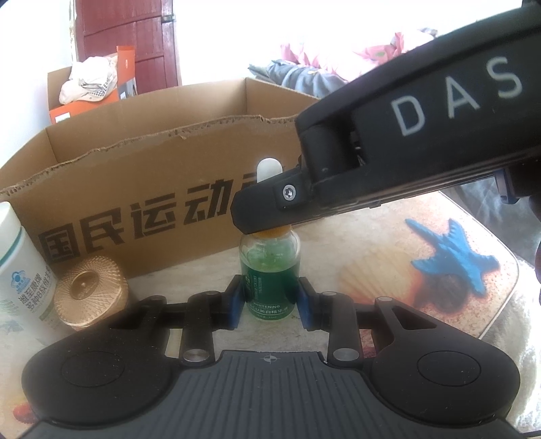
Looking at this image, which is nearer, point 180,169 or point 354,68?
point 180,169

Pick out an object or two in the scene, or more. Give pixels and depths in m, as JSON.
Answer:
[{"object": "dropper bottle", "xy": [269, 270], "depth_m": 0.109}]

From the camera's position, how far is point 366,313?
88mm

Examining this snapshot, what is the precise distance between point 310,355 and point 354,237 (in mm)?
177

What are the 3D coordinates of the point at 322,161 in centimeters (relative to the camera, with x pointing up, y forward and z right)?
(1.5, 6.2, 1.3)

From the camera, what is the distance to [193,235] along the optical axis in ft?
0.570

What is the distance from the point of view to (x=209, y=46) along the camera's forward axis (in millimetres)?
1522

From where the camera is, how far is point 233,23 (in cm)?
145.3

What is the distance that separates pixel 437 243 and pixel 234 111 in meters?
0.303

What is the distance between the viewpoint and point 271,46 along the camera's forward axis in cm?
164.3

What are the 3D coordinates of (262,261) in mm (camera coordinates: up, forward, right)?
(-18, 109, -4)

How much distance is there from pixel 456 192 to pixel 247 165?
0.343 meters

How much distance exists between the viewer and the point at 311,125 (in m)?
0.061

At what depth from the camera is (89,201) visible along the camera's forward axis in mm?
121

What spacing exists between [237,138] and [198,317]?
0.338 feet

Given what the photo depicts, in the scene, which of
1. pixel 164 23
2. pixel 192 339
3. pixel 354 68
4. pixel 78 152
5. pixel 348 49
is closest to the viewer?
pixel 192 339

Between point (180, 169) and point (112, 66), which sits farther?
point (112, 66)

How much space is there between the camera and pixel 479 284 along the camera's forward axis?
0.167 m
